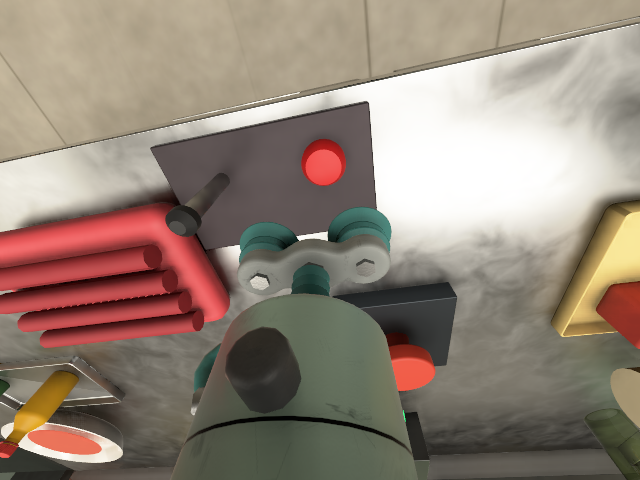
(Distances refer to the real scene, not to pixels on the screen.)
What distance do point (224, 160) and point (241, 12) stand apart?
0.942 meters

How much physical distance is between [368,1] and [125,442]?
1575mm

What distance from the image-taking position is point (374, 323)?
7.1cm

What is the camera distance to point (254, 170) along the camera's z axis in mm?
264

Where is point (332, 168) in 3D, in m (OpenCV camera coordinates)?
(0.012, -0.067, 0.237)

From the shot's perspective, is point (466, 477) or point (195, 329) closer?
point (195, 329)

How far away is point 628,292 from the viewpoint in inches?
13.14

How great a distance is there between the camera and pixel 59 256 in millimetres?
287

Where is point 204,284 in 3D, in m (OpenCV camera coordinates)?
(-0.146, 0.056, 0.319)

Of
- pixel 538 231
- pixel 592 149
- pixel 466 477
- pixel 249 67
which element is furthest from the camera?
pixel 249 67

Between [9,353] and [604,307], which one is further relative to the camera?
[9,353]

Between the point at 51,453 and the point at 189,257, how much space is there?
86.2 cm

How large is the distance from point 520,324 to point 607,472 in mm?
677

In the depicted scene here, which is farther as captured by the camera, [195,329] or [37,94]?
[37,94]

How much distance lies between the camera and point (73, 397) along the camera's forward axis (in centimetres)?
57.8

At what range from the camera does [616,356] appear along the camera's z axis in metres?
0.457

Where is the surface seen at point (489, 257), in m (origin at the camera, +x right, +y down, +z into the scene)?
(0.226, 0.023, 0.337)

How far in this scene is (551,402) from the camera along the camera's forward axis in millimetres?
557

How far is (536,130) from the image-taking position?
0.248 meters

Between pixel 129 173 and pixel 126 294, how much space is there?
13.4cm

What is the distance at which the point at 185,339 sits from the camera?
451mm

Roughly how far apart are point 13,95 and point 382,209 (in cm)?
159.4

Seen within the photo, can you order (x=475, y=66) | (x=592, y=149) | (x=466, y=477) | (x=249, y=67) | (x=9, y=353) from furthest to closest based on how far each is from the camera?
1. (x=249, y=67)
2. (x=466, y=477)
3. (x=9, y=353)
4. (x=592, y=149)
5. (x=475, y=66)
